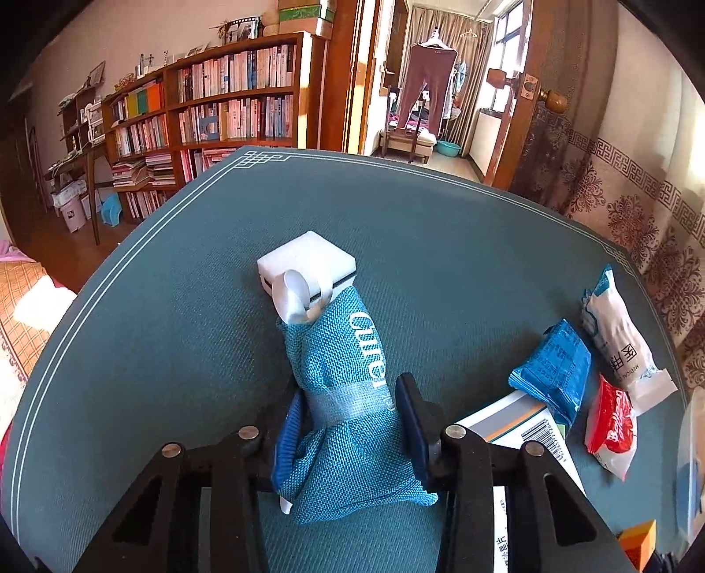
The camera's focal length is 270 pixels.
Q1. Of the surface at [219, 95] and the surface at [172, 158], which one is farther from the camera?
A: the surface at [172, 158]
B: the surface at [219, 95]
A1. A

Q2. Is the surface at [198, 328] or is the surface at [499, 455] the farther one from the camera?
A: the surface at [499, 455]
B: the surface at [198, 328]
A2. B

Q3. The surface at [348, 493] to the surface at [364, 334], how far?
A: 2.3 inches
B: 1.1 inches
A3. A

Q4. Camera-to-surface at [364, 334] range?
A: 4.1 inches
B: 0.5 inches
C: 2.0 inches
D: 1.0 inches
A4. A

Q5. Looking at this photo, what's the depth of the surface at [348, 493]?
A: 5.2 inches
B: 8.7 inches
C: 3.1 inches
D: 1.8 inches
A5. C

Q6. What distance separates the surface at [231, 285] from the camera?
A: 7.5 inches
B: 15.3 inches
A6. A

